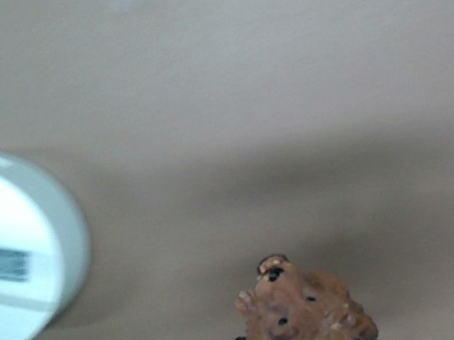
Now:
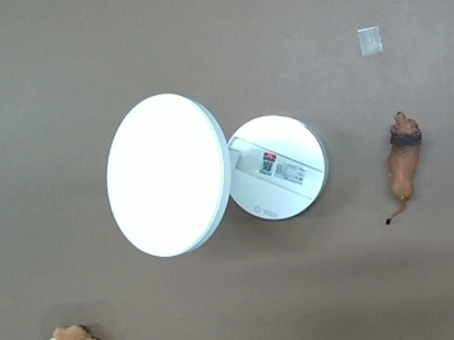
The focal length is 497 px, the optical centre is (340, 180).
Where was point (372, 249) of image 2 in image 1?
out of view
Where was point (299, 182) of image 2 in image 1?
[22, 277]
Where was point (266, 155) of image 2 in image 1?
out of view
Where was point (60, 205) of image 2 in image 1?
out of view
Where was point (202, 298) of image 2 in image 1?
out of view
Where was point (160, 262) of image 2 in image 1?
out of view
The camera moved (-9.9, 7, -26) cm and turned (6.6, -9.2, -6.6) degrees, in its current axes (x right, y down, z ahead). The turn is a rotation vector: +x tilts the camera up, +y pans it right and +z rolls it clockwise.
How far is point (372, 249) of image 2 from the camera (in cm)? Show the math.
Match in image 1: out of view, so can't triangulate
Depth: about 58.7 cm
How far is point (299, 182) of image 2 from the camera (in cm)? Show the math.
Match in image 1: (22, 277)
Lens distortion: small
Without the rotation = (22, 277) rotated by (-6.6, 9.2, 6.6) degrees = (107, 296)
Shift in x = 107 - 299 = -192 px
Pixels from centre = 107 - 340 = -233 px
Depth = (focal length * move right - pixels from centre * move ahead) / shift = (497 * (-9.9) - (-233) * (-26)) / (-192) = (-4920.3 - 6058) / (-192) = -10978.3 / (-192) = 57.2 cm
